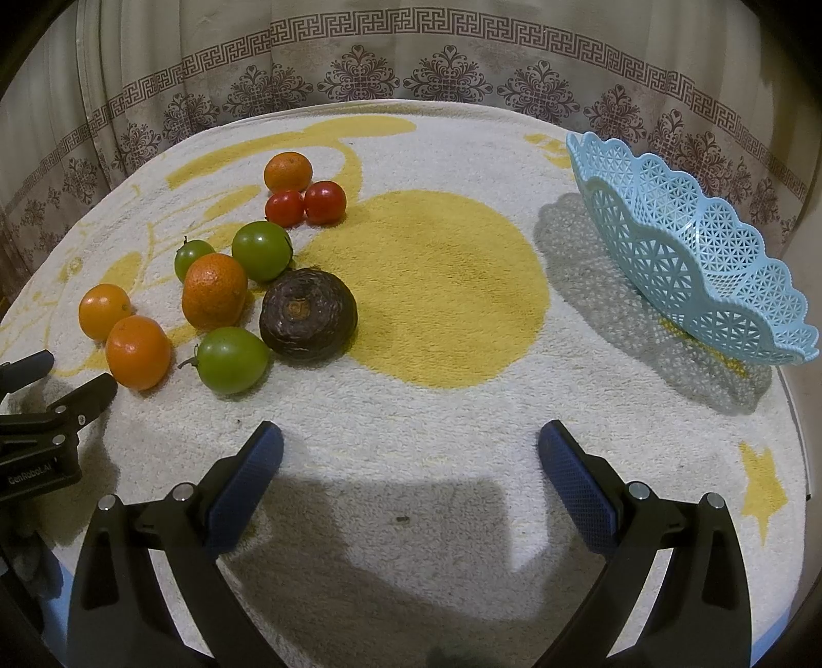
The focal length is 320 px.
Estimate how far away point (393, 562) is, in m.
0.083
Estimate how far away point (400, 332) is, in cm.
13.9
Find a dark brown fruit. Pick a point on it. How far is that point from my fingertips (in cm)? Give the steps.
Where the fingertips would meet: at (410, 423), depth ≈ 12.9 cm
Dark brown fruit: at (309, 309), depth ≈ 11.9 cm
Ahead = object depth - fingertip depth = 11.9 - 12.9 = -1.0 cm
Right of the fingertips ≈ -4.0 cm
Down from the fingertips ≈ -4.7 cm
Distance = √(ahead² + right² + down²) = √((-1.0)² + (-4.0)² + (-4.7)²) = 6.3 cm
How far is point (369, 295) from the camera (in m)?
0.153
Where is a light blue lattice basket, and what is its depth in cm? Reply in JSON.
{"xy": [652, 200], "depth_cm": 20.1}
